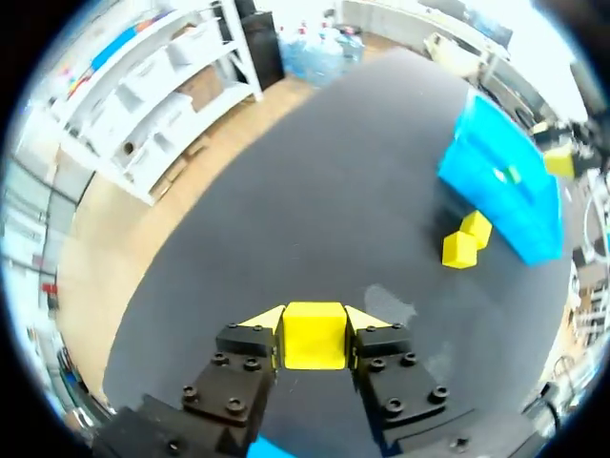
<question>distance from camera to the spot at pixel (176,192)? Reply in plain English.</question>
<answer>Its depth is about 109.1cm.</answer>
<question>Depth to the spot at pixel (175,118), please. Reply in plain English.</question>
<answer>The camera is 83.5cm from the spot at pixel (175,118).</answer>
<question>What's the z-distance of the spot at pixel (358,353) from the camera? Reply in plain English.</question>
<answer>Roughly 6.8cm.</answer>
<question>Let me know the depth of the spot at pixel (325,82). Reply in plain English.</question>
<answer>117.7cm.</answer>
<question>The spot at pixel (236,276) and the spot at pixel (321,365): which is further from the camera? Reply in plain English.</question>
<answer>Probably the spot at pixel (236,276).</answer>
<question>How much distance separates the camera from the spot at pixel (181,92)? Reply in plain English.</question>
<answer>83.6cm or so.</answer>
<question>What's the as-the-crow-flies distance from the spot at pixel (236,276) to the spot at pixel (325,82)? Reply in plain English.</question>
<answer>Somewhere around 152.5cm.</answer>
